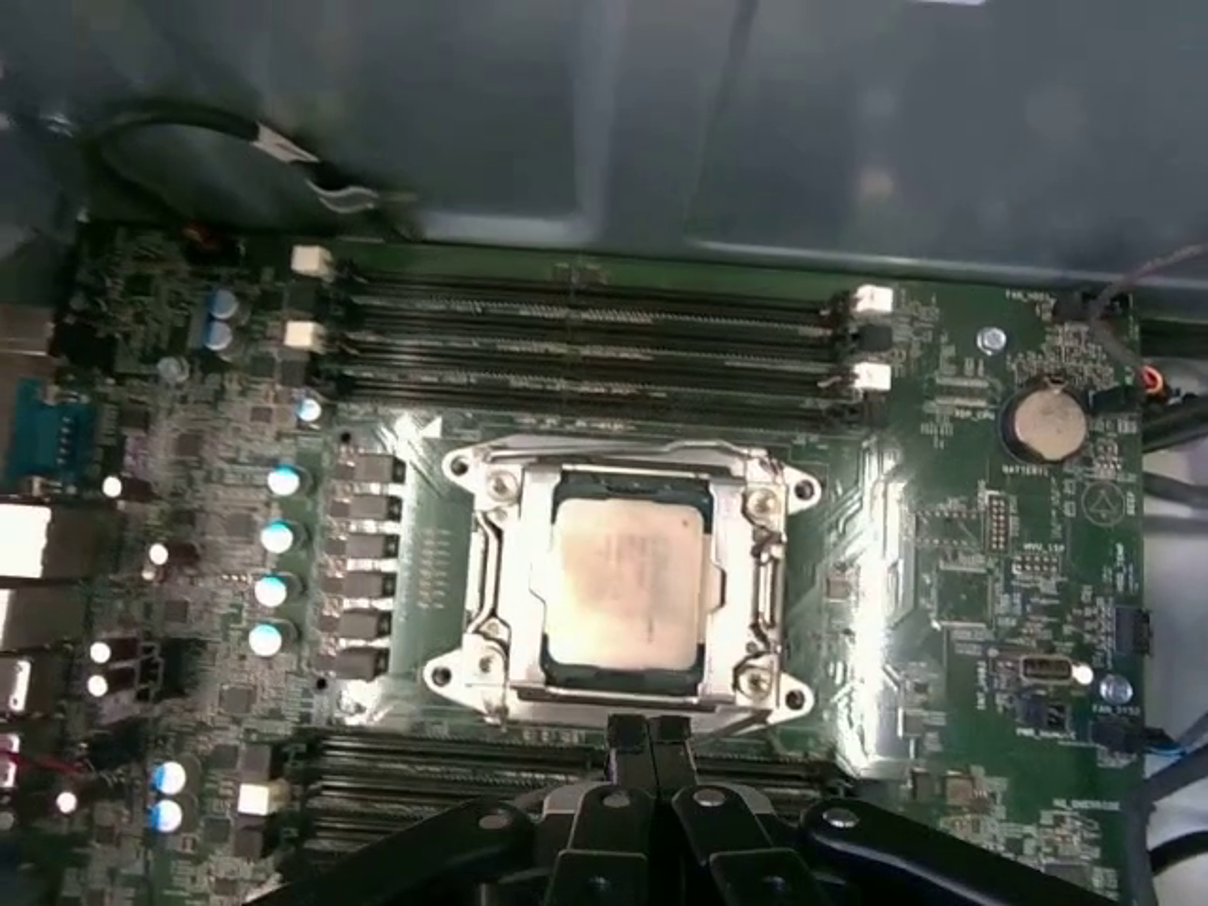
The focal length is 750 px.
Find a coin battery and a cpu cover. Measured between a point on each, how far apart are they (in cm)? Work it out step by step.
Coin battery: pixel (1044, 418), depth ≈ 20.3 cm
Cpu cover: pixel (755, 565), depth ≈ 19.7 cm
Difference across the image ≈ 8.9 cm
Depth difference = 20.3 - 19.7 = 0.6 cm
Straight-line distance = √(difference across the image² + depth difference²) = √(8.9² + 0.6²) = 8.9 cm
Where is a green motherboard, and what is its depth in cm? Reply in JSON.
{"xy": [944, 548], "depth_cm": 20.4}
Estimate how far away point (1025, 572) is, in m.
0.204
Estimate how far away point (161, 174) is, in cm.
18.0
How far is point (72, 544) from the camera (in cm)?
18.3
